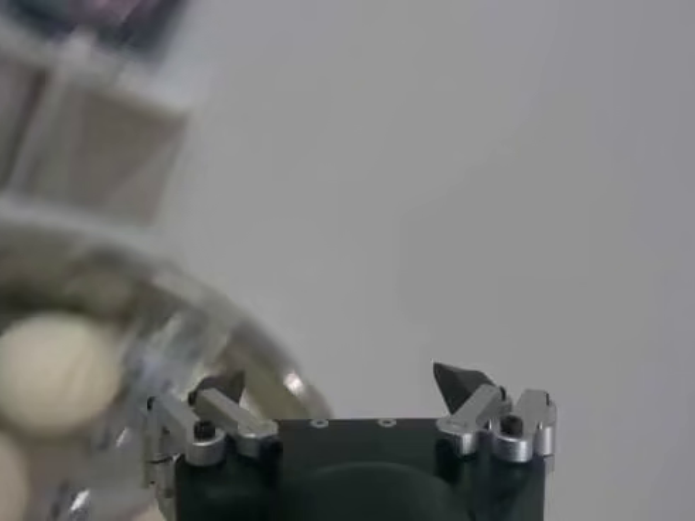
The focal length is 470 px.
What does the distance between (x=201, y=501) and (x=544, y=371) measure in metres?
0.362

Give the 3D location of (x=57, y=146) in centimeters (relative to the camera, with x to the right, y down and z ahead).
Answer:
(-70.6, -27.7, 109.2)

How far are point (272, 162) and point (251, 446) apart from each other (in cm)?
58.3

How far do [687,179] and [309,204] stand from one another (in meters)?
0.400

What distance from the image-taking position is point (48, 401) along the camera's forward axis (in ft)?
0.845

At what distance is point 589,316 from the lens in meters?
0.406

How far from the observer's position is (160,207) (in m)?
0.839

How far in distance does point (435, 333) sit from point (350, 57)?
1.279ft

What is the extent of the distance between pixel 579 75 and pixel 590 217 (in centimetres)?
14.0

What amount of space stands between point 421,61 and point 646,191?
0.959ft

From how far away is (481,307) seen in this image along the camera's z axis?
461 millimetres

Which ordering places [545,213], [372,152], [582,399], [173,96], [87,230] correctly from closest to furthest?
[582,399]
[545,213]
[372,152]
[87,230]
[173,96]

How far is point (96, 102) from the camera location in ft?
3.582

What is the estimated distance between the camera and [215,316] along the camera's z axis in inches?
14.07

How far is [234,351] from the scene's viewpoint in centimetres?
35.6

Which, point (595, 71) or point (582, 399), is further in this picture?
point (595, 71)

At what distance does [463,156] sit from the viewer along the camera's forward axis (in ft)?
1.663

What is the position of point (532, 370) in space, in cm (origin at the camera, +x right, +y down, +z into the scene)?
(16.5, 9.8, 42.2)

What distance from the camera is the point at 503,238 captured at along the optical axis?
46.4 centimetres

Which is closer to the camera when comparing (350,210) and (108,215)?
(350,210)

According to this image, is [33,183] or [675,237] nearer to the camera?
[675,237]

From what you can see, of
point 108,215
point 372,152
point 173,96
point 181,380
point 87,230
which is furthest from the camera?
point 108,215

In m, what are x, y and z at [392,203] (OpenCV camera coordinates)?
(0.052, -0.066, 0.547)
